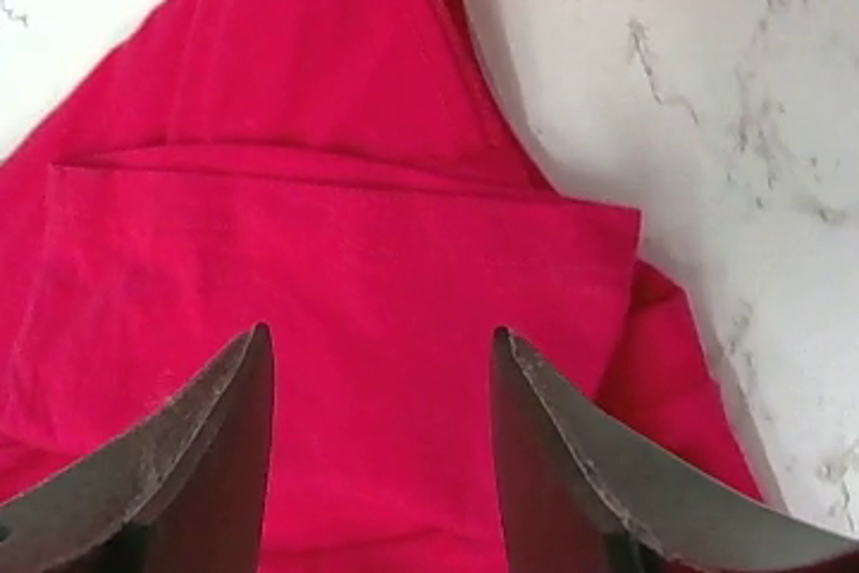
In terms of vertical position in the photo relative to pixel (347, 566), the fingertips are further up.
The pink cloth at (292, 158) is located 12 cm from the end effector's fingertips.
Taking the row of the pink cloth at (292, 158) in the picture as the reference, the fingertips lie below it.
